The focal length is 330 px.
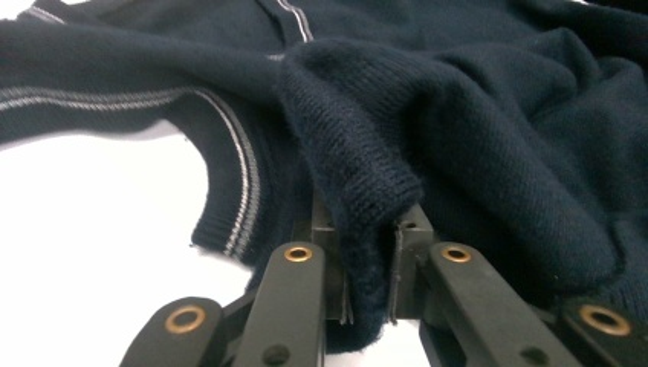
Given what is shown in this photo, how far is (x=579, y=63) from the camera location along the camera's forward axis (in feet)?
0.802

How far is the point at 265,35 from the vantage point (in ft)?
0.796

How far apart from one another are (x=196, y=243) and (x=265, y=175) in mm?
42

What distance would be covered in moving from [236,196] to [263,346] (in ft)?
0.349

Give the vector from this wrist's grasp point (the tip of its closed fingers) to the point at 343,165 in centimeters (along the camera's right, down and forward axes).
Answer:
(-0.5, -1.2, -2.9)

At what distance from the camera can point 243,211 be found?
0.472ft

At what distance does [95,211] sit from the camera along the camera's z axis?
0.145m

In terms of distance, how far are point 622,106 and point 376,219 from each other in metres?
0.222

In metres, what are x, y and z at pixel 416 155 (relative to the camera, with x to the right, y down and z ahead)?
(0.033, -0.010, 0.118)

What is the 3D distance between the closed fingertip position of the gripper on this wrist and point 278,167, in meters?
0.057

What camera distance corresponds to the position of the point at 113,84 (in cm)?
16.4

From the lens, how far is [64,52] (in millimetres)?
156

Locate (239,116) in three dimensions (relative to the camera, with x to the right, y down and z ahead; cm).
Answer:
(-4.3, -3.3, 16.6)

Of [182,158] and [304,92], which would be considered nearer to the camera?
[304,92]

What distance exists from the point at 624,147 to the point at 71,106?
0.990 ft

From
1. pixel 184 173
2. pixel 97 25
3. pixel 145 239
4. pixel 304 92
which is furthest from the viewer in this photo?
pixel 97 25

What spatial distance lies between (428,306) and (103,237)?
0.133 meters

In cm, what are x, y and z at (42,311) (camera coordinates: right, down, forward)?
(-10.3, 4.6, 12.0)

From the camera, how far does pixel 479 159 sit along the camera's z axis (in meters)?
0.107

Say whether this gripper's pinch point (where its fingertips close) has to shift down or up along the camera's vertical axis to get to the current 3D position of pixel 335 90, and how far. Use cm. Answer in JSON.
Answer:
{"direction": "up", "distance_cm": 3.5}

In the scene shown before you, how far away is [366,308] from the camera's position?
0.084 metres

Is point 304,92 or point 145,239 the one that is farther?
point 145,239

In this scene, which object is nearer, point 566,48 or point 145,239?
point 145,239

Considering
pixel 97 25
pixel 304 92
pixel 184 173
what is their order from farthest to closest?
pixel 97 25, pixel 184 173, pixel 304 92

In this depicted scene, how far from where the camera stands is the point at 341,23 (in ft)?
0.853

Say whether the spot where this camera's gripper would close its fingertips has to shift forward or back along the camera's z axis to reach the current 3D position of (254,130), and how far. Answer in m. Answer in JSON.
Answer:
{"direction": "forward", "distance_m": 0.051}

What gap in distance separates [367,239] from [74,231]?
0.426 ft
